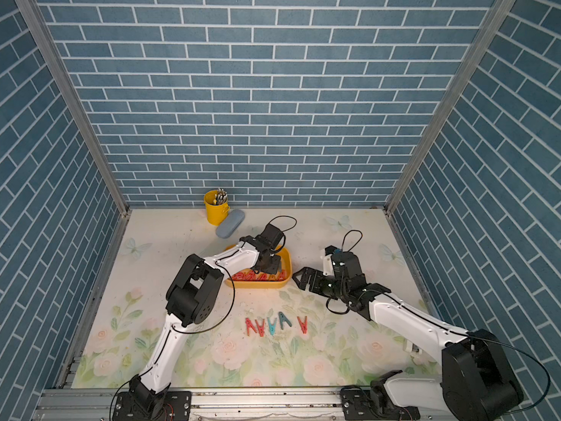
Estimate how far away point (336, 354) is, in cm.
84.4
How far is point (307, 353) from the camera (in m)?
0.848
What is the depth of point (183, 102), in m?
0.908
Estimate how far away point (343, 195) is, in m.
1.233
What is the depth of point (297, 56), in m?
0.806
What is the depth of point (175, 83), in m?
0.865
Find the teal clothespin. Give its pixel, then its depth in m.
(283, 318), 0.906 m
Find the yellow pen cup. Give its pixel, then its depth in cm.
(217, 208), 110.4 cm
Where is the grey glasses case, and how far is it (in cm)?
(229, 225), 112.2 cm
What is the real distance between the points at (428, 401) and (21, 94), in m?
1.140
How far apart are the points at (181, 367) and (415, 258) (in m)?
0.948
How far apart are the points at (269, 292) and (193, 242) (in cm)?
36.3
